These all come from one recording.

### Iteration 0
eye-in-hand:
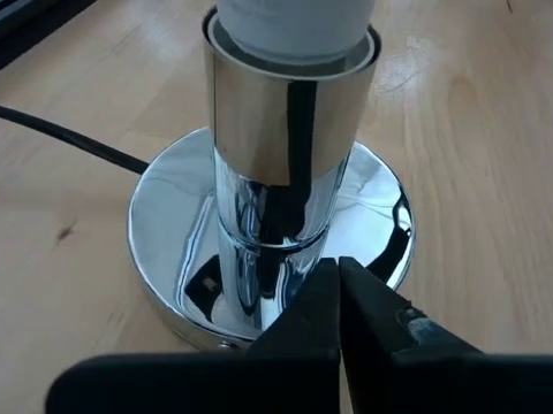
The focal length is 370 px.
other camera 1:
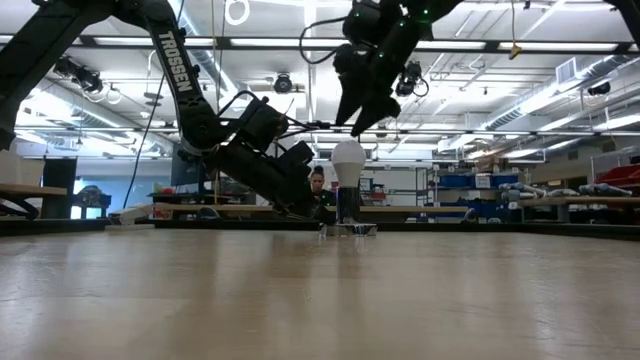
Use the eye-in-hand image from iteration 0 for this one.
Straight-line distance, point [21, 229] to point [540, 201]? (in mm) 289

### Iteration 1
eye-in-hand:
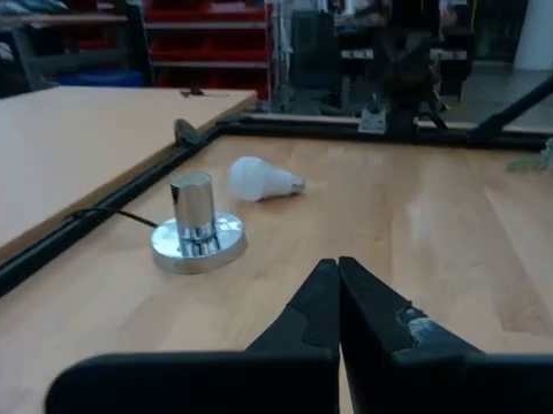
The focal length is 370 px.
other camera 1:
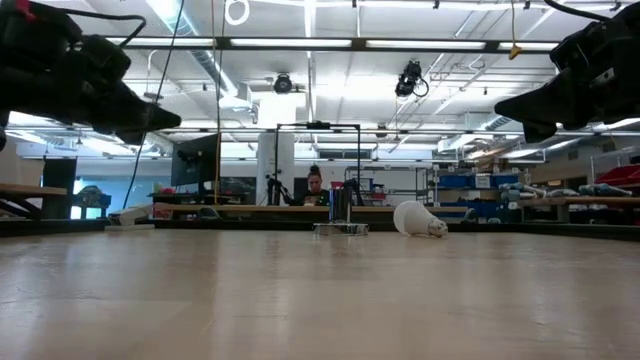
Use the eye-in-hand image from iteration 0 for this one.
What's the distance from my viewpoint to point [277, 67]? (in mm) 71
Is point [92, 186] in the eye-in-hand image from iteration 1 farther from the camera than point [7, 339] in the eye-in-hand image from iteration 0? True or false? True.
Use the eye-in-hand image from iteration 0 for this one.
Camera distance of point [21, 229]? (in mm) 198
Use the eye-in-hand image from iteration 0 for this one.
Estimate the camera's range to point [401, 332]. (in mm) 62
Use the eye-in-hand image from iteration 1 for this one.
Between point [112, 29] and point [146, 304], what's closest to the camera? point [146, 304]
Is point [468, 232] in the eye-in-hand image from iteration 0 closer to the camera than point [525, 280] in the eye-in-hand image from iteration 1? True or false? True.
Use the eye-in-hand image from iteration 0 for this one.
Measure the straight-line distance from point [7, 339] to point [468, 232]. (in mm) 225
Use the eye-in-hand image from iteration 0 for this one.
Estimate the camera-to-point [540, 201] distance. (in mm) 212
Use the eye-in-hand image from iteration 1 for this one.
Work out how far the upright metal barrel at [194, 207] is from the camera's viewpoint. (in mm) 384
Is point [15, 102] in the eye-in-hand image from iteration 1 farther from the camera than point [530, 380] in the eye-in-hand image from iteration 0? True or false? True.
